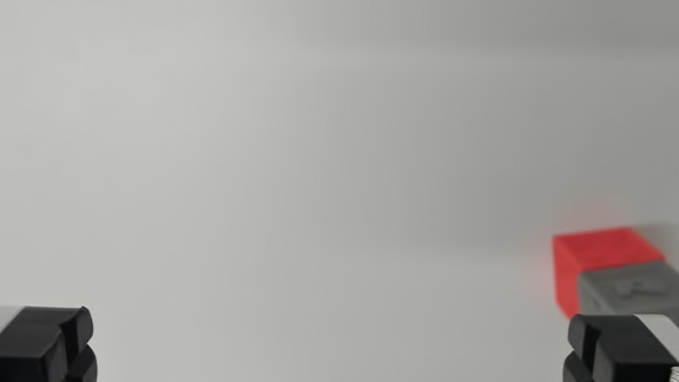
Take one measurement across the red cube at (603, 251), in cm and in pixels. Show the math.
True span ≈ 6.4 cm
Opposite edges: (554, 281), (636, 232)
Span in the image = √((636 - 554)² + (281 - 232)²) = 96 px
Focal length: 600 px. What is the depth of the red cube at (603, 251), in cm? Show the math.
Depth = focal length × true span / span in the image = 600 × 6.4 / 96 = 40.0 cm
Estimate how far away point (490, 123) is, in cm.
40.9
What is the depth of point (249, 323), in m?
0.452
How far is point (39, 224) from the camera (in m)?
0.432
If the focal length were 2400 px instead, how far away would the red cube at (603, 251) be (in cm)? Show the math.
Depth = focal length × true span / span in the image = 2400 × 6.4 / 96 = 160.0 cm
